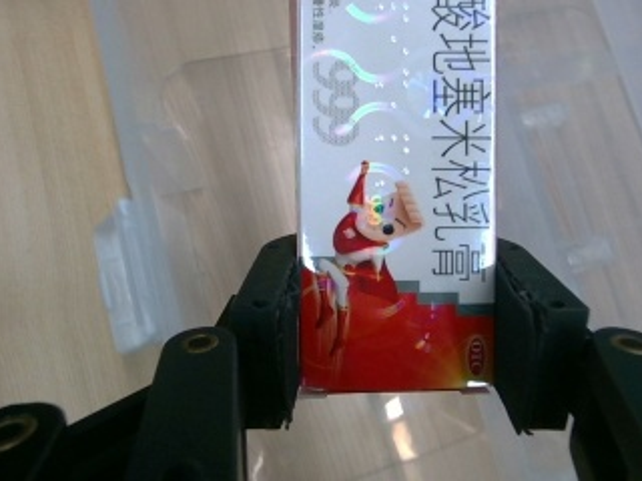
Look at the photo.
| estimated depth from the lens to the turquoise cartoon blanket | no turquoise cartoon blanket in this image |
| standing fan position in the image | standing fan not visible |
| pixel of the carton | (x=396, y=189) |
